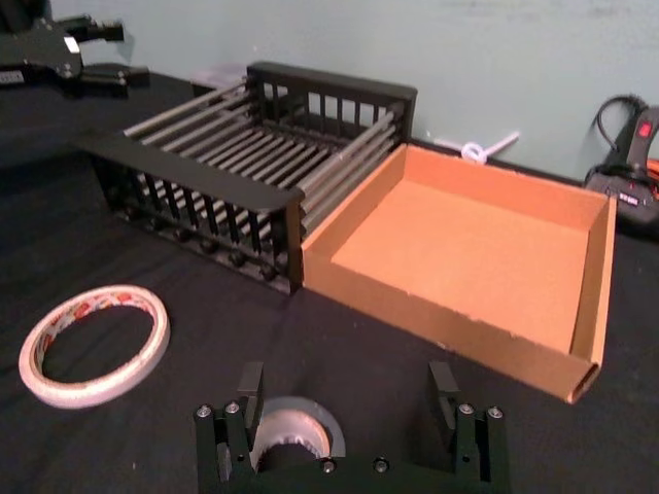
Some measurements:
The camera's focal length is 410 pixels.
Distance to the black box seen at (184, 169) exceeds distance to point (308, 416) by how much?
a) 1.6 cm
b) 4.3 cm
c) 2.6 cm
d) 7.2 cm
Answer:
d
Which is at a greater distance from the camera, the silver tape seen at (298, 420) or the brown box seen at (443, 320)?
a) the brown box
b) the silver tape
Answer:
a
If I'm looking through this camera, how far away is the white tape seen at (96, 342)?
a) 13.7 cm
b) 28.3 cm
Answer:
b
